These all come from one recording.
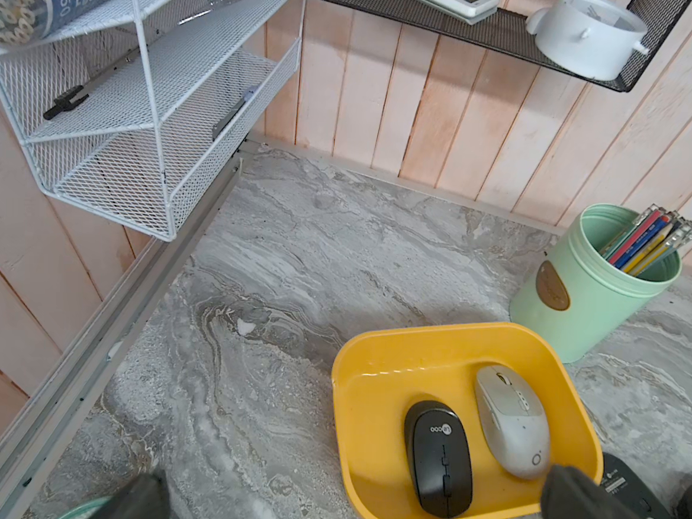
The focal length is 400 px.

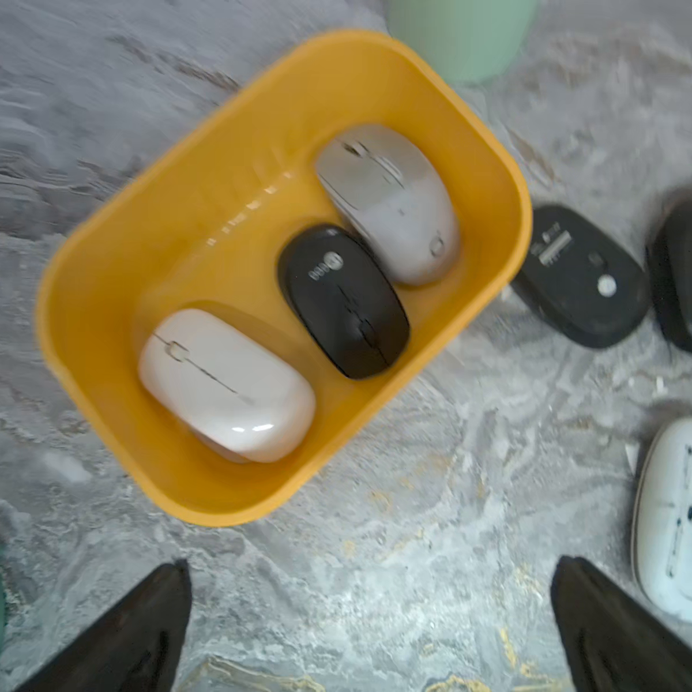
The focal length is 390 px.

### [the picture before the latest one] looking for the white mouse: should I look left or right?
right

